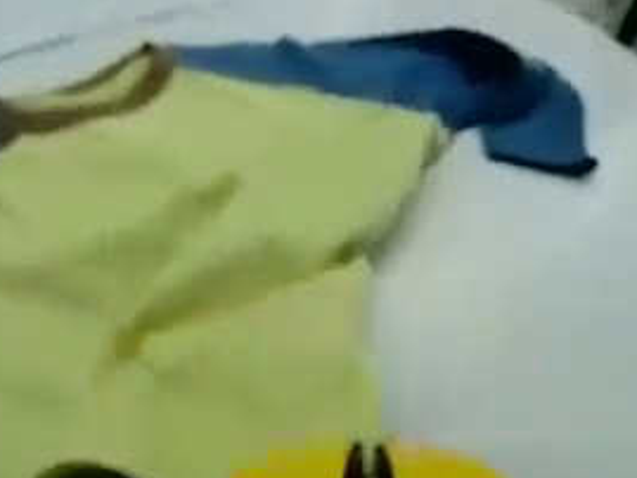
How much farther off is the spot at pixel (368, 214) than the spot at pixel (223, 306)?
Depth difference is 40 millimeters.

Of the spot at pixel (107, 292) and the spot at pixel (503, 65), which lies nearer to the camera?
The spot at pixel (107, 292) is closest.

Which one's further back, the spot at pixel (254, 152) or the spot at pixel (320, 252)?
That would be the spot at pixel (254, 152).

Tell me the distance from the viewpoint to the spot at pixel (389, 292).
224 millimeters or so.

What distance separates the spot at pixel (107, 292) from the spot at pixel (254, 152)?
114 millimeters or so.

